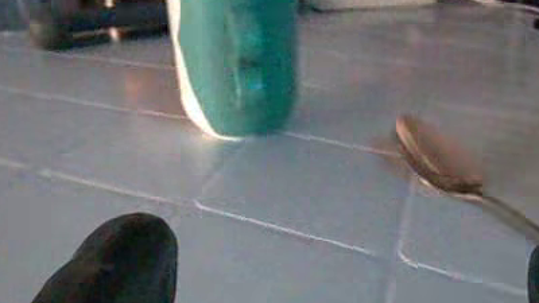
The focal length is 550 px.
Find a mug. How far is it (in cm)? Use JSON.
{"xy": [233, 22], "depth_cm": 29.1}
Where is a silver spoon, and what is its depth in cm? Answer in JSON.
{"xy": [442, 167], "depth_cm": 28.6}
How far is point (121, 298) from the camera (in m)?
0.075
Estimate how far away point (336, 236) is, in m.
0.253
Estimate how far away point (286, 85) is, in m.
0.334
